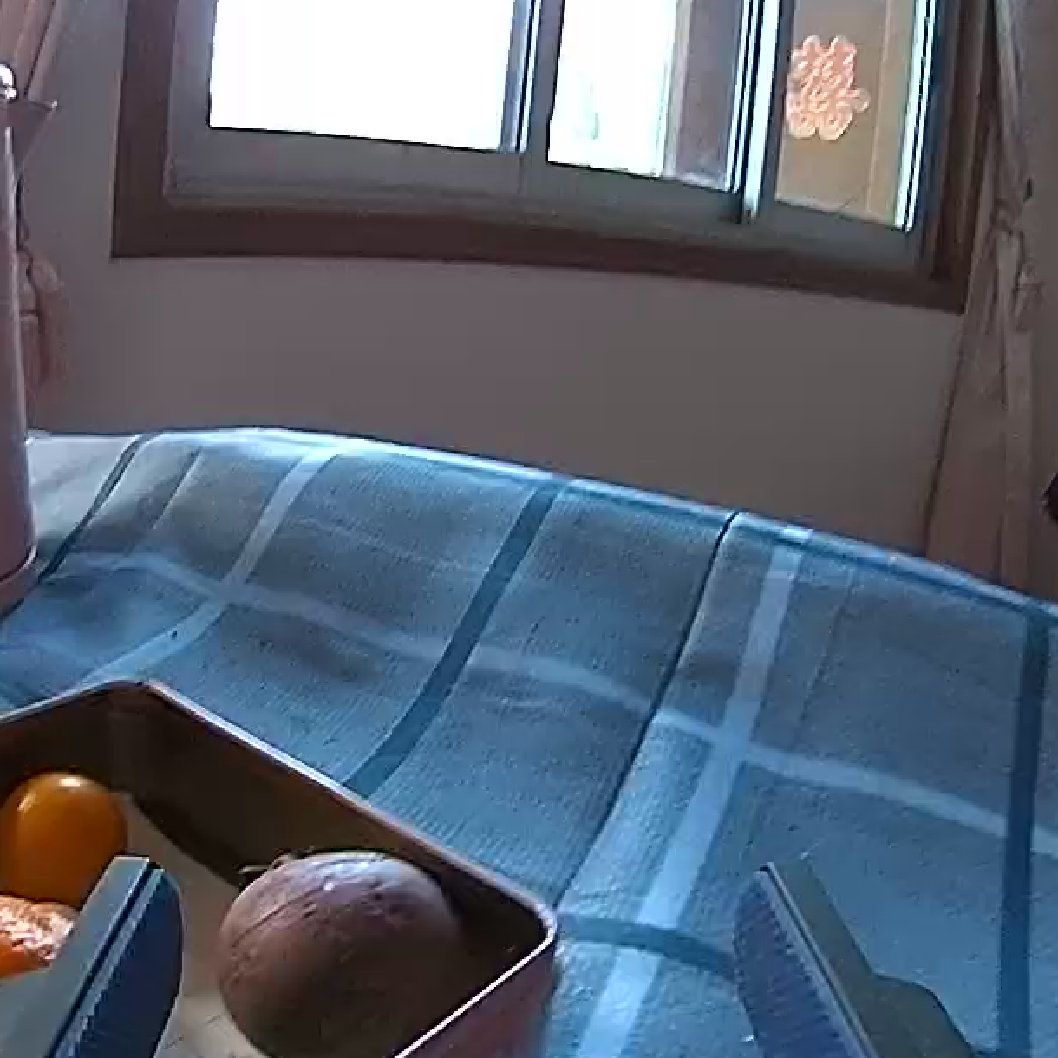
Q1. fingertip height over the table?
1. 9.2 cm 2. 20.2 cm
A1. 1

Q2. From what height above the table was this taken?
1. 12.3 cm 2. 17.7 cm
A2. 2

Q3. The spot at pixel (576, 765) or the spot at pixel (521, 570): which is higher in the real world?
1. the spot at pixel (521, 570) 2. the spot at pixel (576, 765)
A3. 1

